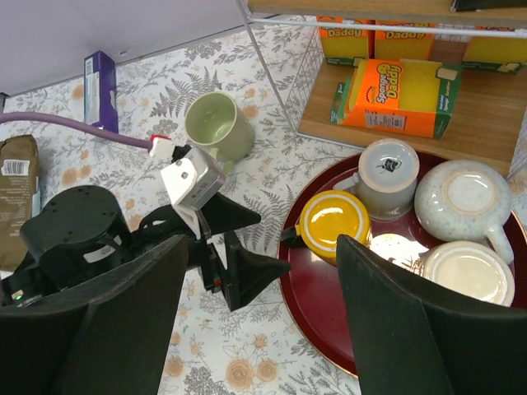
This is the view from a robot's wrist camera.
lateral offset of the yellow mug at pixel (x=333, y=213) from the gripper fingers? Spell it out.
Right three inches
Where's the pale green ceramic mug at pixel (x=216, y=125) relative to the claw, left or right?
Left
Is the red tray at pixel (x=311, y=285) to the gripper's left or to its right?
Right
